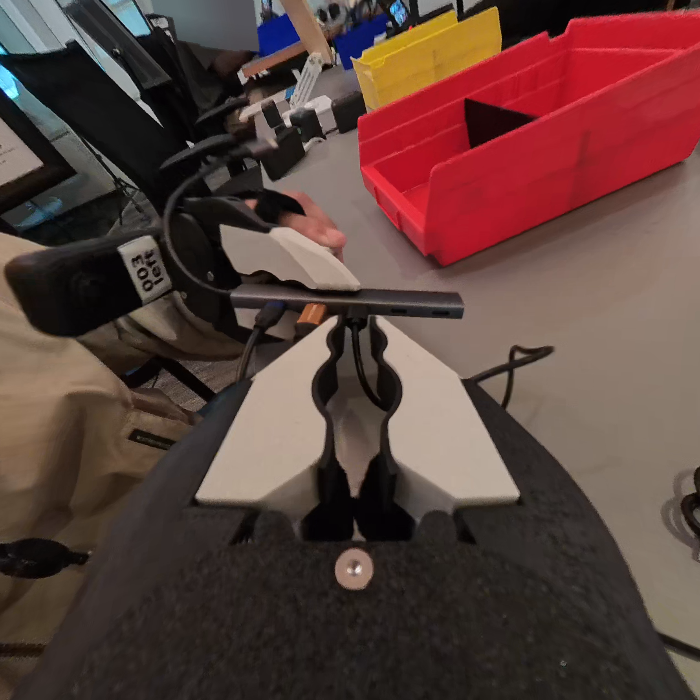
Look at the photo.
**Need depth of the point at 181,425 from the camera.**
28.3 cm

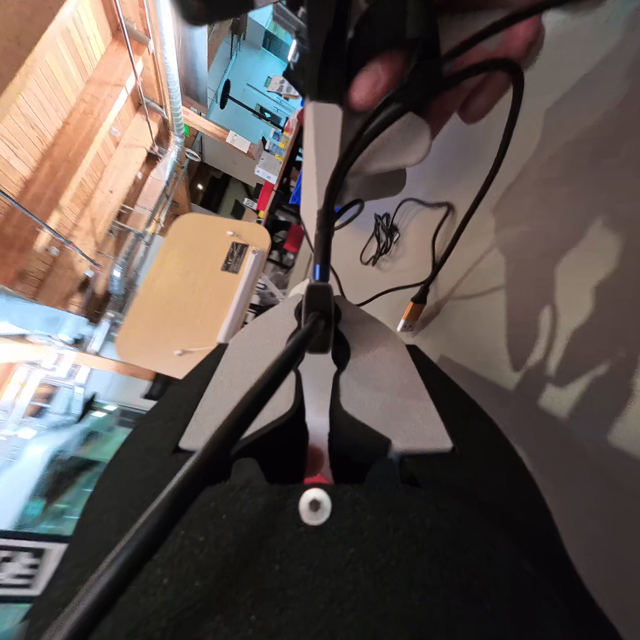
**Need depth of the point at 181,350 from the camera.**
49.3 cm

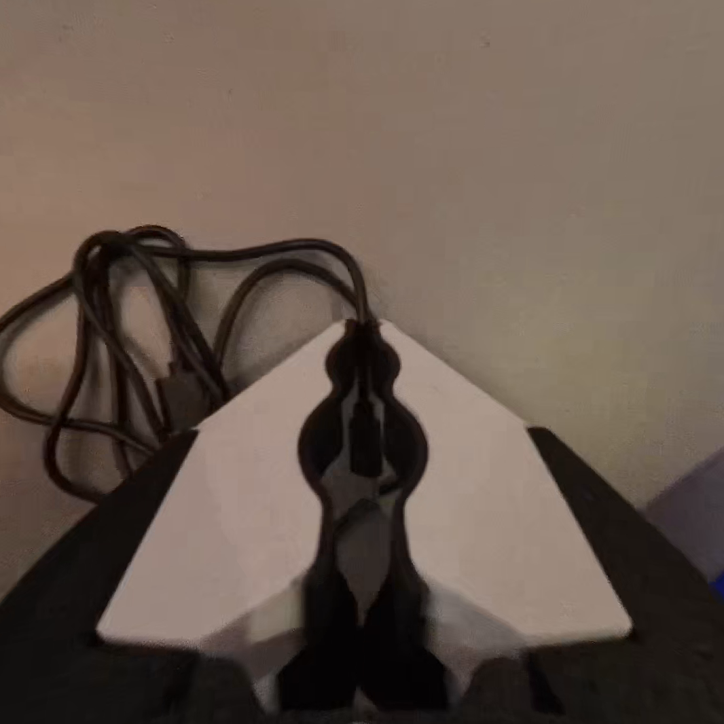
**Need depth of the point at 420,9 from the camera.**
17.2 cm

